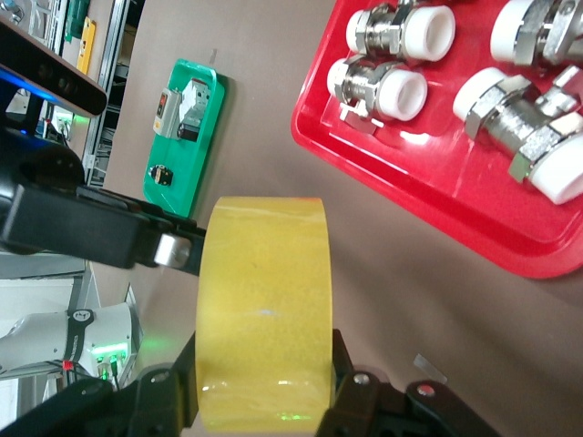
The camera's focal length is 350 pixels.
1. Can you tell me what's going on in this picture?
A robot gripper is around a roll of yellow tape above a brownish work surface, with a red tray of metal fittings and a green tray of small parts nearby.
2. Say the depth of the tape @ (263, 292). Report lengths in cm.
12.8
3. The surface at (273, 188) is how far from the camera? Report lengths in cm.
50.3
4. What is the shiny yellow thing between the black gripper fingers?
A roll of tape
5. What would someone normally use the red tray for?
It is used for holding and organizing small items or parts.
